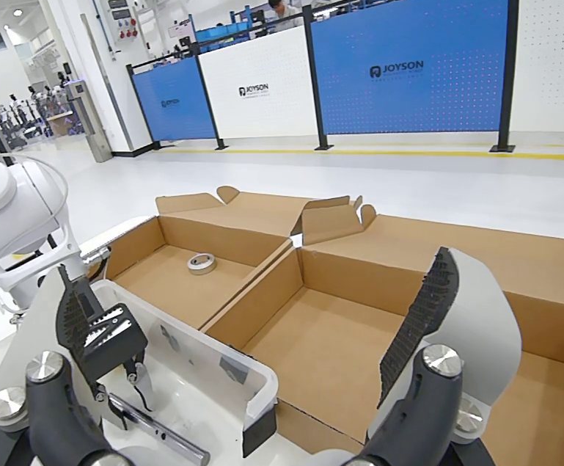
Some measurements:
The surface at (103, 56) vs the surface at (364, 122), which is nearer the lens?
the surface at (364, 122)

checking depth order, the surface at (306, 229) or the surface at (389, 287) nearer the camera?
the surface at (389, 287)

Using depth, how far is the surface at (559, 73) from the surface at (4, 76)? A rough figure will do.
6.2 metres

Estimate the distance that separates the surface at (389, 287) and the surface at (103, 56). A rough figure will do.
4.4 metres

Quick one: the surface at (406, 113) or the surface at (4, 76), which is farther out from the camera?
the surface at (4, 76)

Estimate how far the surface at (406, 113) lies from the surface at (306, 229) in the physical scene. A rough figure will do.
2.6 metres

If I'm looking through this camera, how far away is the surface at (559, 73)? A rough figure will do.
2.1 metres

